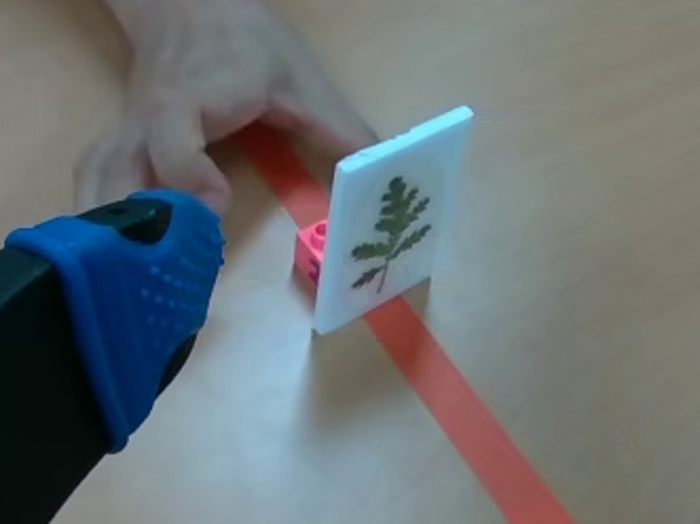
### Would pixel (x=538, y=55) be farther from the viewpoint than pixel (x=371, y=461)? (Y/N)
Y

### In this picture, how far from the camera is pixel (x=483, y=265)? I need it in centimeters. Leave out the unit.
35.0

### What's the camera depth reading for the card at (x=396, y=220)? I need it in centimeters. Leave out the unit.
30.1

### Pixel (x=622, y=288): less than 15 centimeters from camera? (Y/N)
N

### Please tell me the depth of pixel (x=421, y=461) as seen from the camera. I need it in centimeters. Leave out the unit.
29.9

